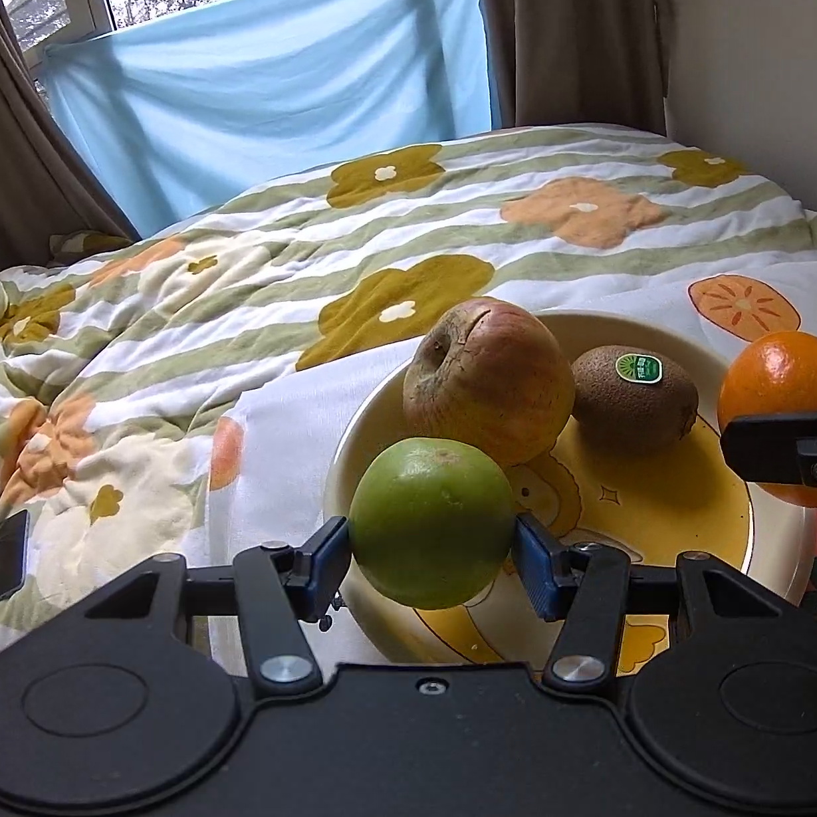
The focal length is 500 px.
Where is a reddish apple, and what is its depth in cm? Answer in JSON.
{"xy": [488, 379], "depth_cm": 17.2}
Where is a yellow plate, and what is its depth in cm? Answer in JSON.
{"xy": [774, 552], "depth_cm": 14.9}
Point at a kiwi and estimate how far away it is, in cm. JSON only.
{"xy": [634, 399], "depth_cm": 19.3}
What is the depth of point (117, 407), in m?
0.626
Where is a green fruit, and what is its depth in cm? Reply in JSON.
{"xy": [431, 518], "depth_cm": 12.5}
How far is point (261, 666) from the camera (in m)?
0.061
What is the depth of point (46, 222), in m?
1.102
